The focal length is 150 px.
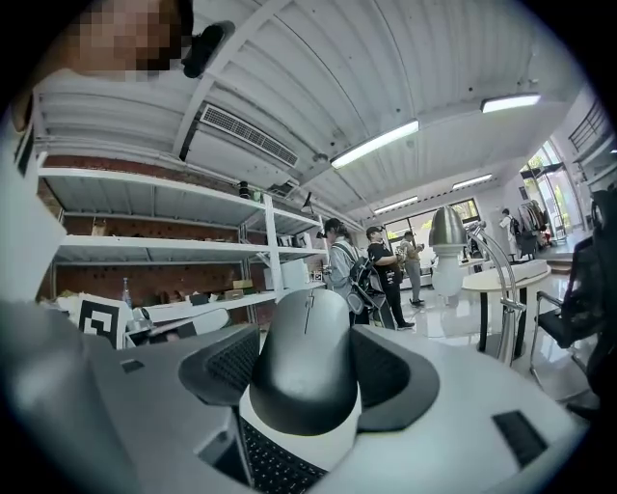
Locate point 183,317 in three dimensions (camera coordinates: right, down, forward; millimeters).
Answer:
(-714, 375, 660)

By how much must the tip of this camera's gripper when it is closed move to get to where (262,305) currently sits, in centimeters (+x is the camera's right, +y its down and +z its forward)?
(-58.1, 64.2, 174.5)

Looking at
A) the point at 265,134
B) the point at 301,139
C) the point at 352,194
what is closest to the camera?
the point at 265,134

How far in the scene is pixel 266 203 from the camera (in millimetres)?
1406

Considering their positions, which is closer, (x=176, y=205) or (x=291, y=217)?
(x=176, y=205)

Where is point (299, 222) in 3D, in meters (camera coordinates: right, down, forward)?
(-0.102, -0.413, 1.941)

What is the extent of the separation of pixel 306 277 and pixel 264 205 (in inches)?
31.30

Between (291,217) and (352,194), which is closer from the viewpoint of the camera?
(291,217)

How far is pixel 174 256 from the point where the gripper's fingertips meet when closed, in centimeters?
133.2

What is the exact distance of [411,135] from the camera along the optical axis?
1.662m

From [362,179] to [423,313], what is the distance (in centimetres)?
311.1

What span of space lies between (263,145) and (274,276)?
4.799 ft

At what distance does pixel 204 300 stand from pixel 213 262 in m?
0.661

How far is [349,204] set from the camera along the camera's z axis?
13.209 ft

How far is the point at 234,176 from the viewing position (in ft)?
5.713

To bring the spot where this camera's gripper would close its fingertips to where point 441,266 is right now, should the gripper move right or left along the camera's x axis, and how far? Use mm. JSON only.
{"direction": "right", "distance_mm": 204}

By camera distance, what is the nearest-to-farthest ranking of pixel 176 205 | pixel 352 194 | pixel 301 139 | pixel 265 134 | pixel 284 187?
1. pixel 176 205
2. pixel 265 134
3. pixel 301 139
4. pixel 284 187
5. pixel 352 194

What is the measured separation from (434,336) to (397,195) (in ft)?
11.821

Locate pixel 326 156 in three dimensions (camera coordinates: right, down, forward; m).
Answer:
(0.240, -1.191, 1.613)

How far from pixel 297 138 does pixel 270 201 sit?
108.0 centimetres

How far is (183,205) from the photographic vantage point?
999 mm

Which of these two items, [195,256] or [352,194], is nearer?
[195,256]

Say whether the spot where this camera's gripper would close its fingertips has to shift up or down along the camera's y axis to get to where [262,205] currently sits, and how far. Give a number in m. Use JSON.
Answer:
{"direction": "up", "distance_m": 0.511}

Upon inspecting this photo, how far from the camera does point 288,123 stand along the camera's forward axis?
1.432 meters

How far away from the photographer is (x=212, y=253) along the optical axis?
1042 mm

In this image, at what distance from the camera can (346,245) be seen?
48.77 inches

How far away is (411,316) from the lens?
2.475 meters
